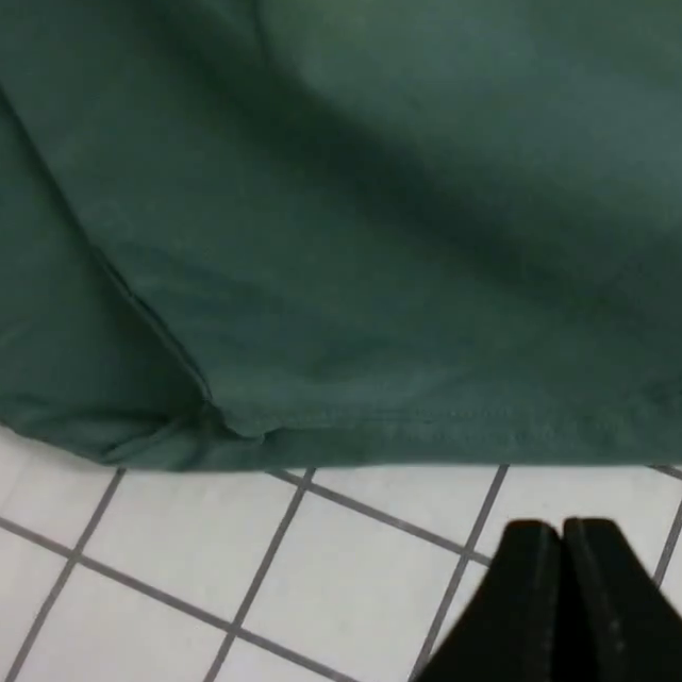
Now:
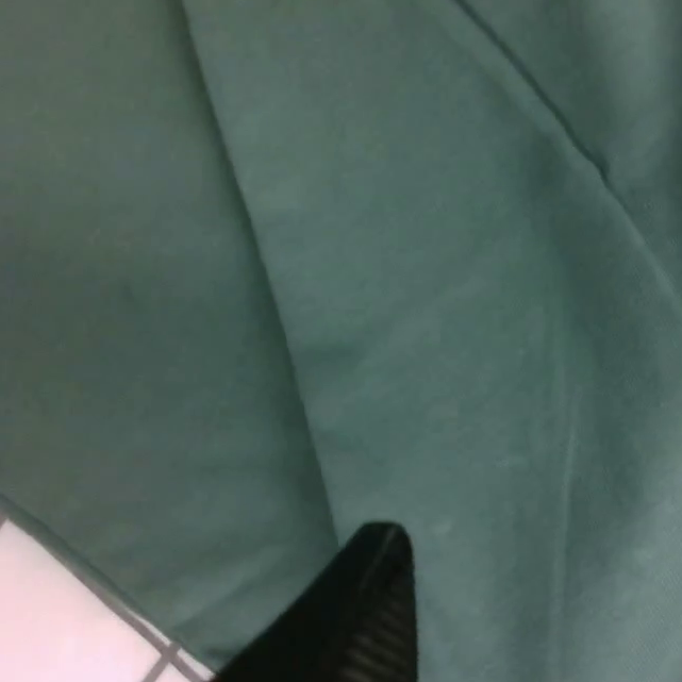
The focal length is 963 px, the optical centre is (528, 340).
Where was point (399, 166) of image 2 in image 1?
out of view
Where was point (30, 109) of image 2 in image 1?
out of view
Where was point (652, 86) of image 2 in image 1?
[150, 142]
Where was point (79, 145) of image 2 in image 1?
out of view
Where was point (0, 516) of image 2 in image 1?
out of view
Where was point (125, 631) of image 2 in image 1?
out of view
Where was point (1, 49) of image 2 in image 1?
out of view
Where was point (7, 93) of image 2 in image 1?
out of view
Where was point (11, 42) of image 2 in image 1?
out of view
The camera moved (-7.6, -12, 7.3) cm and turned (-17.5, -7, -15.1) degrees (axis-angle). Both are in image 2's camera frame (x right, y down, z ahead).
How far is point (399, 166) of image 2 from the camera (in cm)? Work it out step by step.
In image 1: out of view, so can't triangulate
Depth ~ 20.8 cm
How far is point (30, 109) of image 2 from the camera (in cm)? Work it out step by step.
In image 1: out of view, so can't triangulate
Depth ~ 22.0 cm
